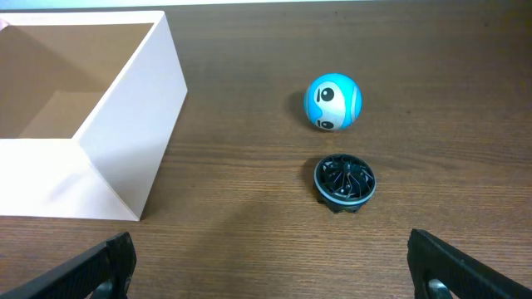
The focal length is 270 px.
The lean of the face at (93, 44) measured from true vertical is 0°.
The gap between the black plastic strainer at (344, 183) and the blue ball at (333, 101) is 1.5 inches.
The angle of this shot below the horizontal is 49°.
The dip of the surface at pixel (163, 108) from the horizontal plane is 90°.
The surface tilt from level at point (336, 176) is 8°.
